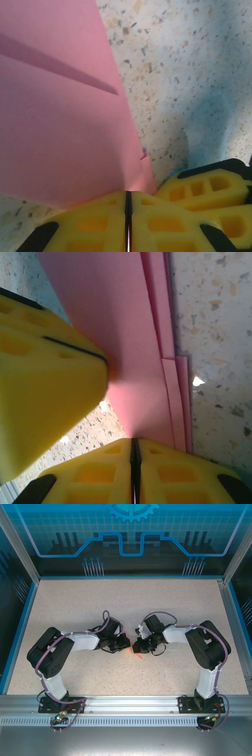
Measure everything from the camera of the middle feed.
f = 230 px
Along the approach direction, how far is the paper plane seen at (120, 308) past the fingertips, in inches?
I'd say 0.5 in.
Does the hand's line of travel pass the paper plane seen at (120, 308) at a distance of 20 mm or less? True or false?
False.
